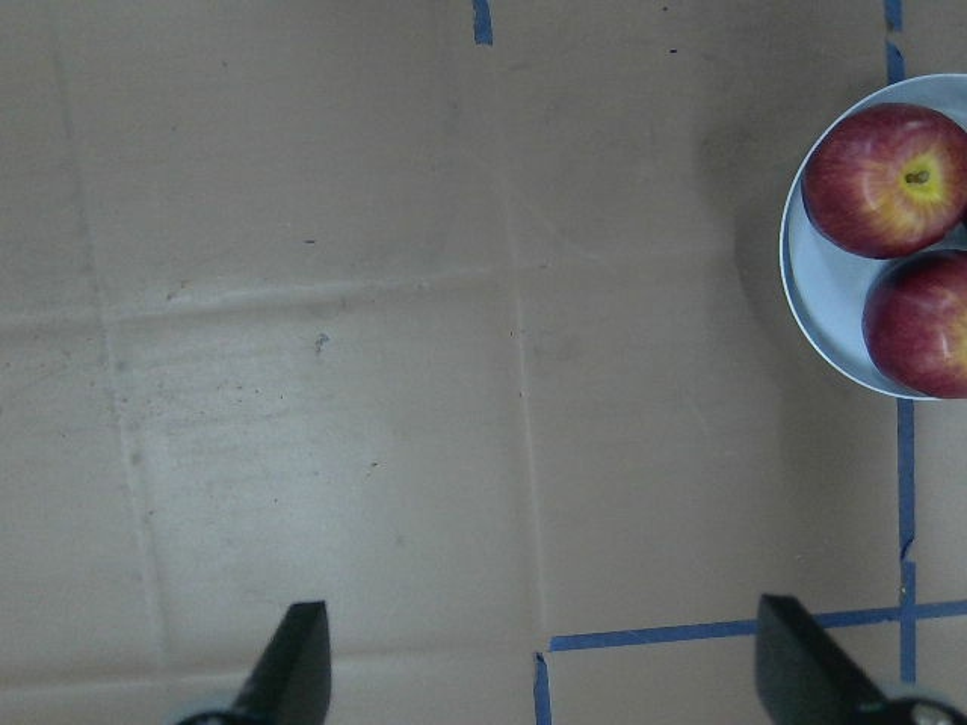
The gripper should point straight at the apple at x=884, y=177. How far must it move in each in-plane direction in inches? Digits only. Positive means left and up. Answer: (-7.1, 5.1)
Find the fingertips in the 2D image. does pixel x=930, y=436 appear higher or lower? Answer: higher
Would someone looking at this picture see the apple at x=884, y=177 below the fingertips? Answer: no
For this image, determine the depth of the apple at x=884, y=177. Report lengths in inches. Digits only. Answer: 13.4
